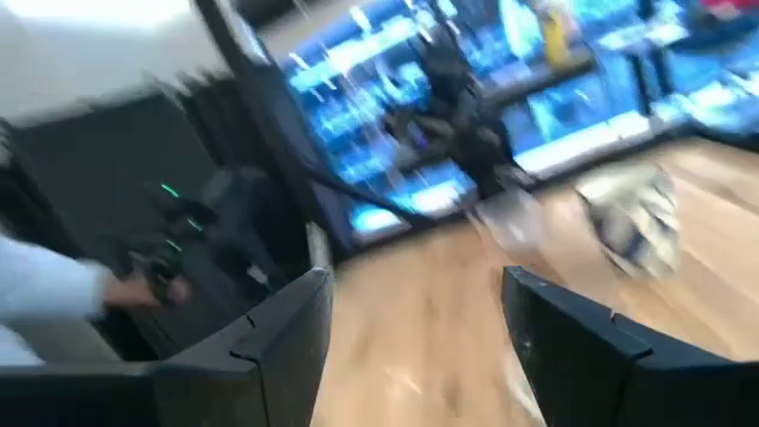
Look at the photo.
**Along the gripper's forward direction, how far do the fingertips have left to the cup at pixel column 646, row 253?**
28 cm

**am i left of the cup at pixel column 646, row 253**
yes

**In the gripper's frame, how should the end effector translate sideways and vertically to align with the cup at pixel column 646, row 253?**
27 cm right, 13 cm down

